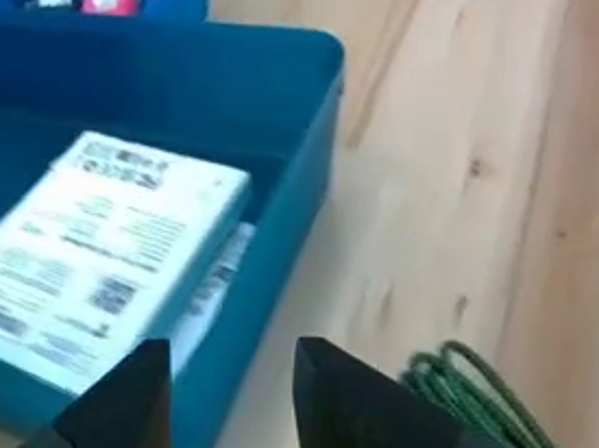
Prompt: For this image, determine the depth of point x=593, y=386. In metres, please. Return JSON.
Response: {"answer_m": 0.257}

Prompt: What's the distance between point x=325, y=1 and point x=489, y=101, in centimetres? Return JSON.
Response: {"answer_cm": 12.8}

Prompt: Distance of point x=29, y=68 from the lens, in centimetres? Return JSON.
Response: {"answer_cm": 35.6}

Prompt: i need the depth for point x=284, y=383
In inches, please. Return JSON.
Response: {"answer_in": 10.4}

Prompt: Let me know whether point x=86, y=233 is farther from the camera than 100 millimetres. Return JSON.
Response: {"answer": true}

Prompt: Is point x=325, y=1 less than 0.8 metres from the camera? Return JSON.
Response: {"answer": true}

